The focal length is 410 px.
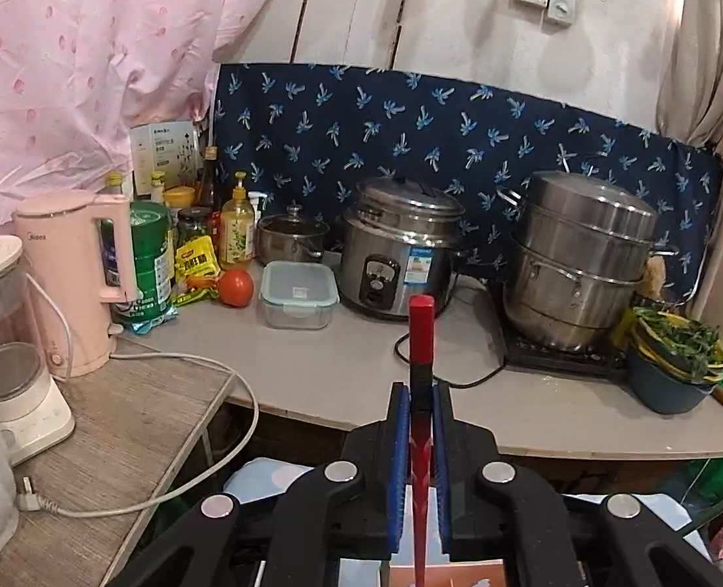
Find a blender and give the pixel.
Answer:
[19,361]

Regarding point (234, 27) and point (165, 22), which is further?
point (234, 27)

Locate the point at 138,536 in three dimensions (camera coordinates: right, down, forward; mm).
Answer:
(-235, 242, 308)

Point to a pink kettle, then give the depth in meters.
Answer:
(78, 283), 0.454 meters

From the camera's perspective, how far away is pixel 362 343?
0.74 metres

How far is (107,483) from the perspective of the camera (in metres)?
0.34

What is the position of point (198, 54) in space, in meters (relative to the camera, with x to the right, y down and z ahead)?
(-0.407, -0.555, 0.779)

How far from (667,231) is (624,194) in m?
0.42

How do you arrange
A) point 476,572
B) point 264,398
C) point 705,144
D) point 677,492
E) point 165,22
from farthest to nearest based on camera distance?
point 705,144 → point 677,492 → point 165,22 → point 264,398 → point 476,572

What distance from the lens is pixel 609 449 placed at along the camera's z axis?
1.698 ft

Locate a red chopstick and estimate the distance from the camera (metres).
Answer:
(421,342), 0.109 metres

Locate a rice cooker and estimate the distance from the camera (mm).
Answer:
(400, 250), 751 mm

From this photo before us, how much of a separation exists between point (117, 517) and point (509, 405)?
1.927 ft

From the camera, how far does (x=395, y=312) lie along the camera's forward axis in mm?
798

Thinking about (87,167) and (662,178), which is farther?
(662,178)

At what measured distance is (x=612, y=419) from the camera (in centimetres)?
59.1

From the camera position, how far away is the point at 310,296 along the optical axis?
0.74 m

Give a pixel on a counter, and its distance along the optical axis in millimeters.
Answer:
(354, 374), 652 millimeters

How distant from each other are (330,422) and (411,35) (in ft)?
3.15

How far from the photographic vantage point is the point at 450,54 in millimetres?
924

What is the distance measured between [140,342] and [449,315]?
640 mm

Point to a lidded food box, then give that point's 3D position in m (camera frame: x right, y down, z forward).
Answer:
(296, 296), at (-0.119, 0.005, 0.733)

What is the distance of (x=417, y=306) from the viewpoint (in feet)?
0.35
